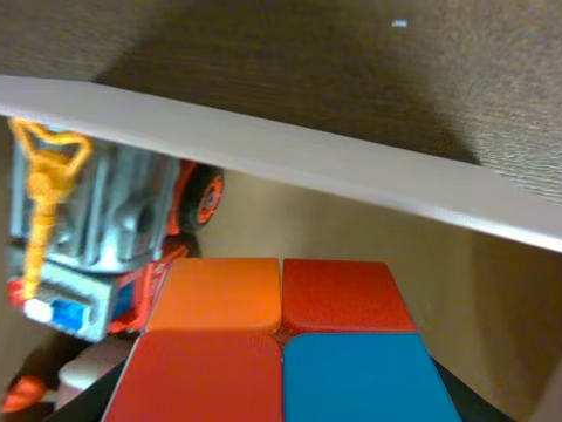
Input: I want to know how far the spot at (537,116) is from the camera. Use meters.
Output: 0.151 meters
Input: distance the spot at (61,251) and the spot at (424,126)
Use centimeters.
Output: 14.5 centimeters
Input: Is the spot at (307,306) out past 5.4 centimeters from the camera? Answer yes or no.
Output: Yes
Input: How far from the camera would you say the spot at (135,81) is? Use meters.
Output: 0.178 meters
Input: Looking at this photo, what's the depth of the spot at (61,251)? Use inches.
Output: 4.8 inches
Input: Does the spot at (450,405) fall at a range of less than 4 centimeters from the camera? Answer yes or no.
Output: No
